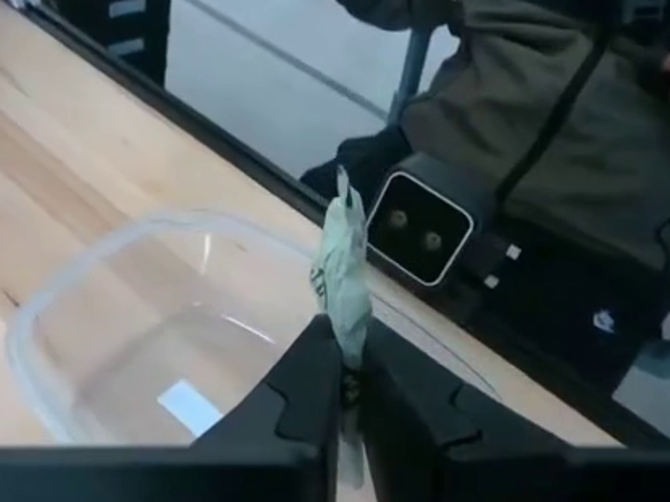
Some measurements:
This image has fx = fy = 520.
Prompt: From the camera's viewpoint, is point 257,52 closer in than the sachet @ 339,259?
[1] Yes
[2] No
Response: 2

